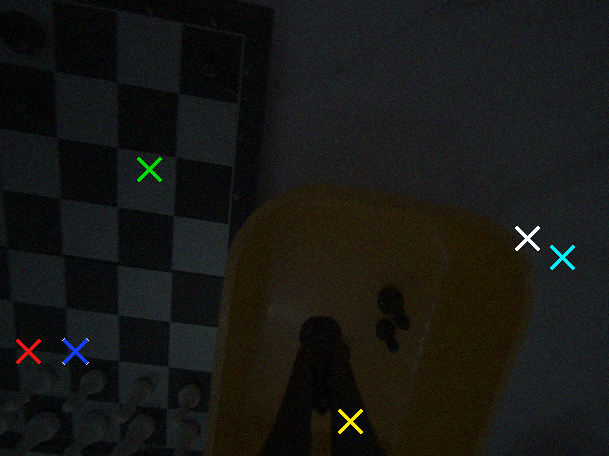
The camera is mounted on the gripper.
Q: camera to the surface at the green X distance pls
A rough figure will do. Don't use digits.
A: One hundred sixty-six millimetres
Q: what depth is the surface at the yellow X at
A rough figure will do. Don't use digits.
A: Sixty-three millimetres
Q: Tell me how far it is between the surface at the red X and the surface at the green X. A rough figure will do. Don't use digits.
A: One hundred fifty-nine millimetres
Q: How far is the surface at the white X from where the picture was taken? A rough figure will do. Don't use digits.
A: One hundred eighty-eight millimetres
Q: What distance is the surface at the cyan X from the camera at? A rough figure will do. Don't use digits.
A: One hundred ninety-one millimetres
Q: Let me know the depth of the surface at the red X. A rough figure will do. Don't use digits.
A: Two hundred millimetres
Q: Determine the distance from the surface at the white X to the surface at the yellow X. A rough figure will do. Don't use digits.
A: Two hundred eight millimetres
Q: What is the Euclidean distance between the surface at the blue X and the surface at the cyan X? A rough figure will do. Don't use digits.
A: Three hundred seventy-four millimetres
